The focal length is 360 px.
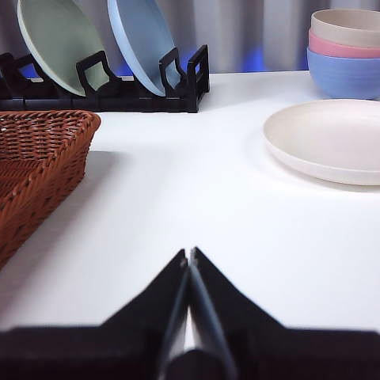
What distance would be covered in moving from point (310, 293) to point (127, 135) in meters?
0.355

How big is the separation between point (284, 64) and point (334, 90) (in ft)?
0.778

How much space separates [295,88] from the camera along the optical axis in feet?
2.063

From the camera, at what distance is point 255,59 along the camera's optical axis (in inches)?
29.66

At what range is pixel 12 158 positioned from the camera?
0.437 meters

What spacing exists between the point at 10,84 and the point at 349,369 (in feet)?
2.334

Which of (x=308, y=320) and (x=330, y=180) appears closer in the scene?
(x=308, y=320)

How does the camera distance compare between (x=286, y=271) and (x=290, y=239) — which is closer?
(x=286, y=271)

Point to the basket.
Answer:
[18,182]

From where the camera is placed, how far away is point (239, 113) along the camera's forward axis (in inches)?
21.80

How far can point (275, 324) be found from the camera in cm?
8.2

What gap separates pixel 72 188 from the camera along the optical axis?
0.387 meters

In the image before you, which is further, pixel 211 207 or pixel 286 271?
pixel 211 207

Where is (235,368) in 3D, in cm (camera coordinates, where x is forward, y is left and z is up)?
(6.7, -0.8, -3.3)

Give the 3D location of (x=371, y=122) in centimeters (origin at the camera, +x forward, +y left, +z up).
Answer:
(46.2, -23.4, 8.7)

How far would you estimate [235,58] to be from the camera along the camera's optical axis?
0.755 m

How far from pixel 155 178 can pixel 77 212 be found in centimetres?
9.6

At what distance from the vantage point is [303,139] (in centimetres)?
44.8
